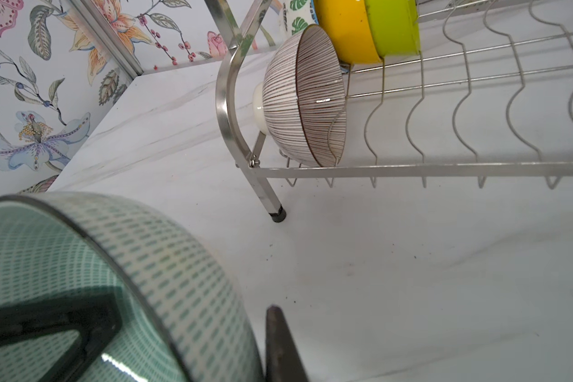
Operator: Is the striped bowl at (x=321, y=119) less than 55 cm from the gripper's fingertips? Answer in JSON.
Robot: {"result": true}
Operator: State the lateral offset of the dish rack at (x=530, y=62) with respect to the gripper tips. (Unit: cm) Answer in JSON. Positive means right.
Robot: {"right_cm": 29.3}
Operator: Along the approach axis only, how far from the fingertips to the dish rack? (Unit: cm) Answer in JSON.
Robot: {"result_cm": 24.5}
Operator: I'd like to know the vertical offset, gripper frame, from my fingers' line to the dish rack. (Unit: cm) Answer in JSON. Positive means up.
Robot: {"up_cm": 2.5}
